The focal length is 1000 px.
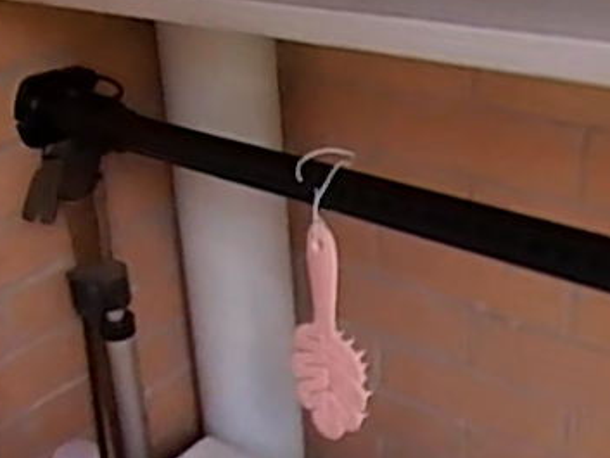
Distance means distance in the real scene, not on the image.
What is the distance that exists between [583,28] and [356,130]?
12.19 inches

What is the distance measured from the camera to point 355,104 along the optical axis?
96.8cm

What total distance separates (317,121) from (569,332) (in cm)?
30.5

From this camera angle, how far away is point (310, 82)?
3.178ft

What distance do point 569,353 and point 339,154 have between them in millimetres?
357

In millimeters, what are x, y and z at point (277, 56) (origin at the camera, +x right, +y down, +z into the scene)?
(-27, -165, 964)

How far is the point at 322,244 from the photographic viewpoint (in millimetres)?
729

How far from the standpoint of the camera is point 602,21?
0.708m

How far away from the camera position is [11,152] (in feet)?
3.020

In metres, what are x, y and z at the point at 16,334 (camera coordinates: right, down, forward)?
(-0.289, 0.106, 0.982)

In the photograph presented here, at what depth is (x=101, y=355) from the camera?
98.4 centimetres

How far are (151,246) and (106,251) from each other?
7.2 cm

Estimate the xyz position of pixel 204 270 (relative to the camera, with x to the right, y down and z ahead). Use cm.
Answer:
(-10.8, 4.4, 106.9)

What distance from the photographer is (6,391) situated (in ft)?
3.234

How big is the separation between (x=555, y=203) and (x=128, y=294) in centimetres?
40.6

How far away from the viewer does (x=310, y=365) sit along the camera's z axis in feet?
2.570

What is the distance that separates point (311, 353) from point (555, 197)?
276 millimetres

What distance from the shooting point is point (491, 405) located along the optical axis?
103.9cm
